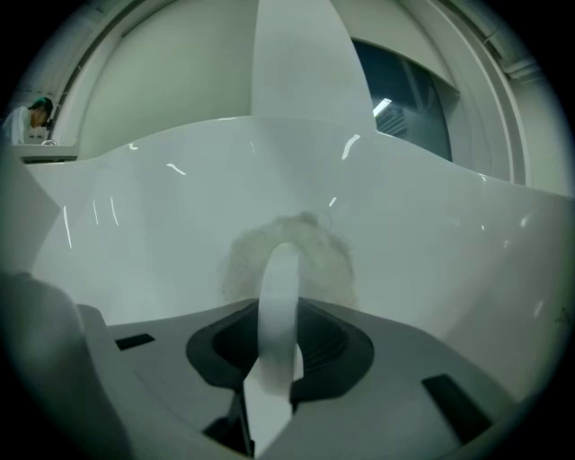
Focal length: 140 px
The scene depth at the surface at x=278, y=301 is 92mm.
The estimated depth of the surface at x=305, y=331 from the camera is 82mm.
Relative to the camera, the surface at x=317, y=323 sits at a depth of 72mm.
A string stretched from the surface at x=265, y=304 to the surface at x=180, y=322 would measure 57mm.
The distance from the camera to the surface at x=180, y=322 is 52mm.
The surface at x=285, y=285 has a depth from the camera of 99mm.
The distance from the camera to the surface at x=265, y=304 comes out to 91mm.
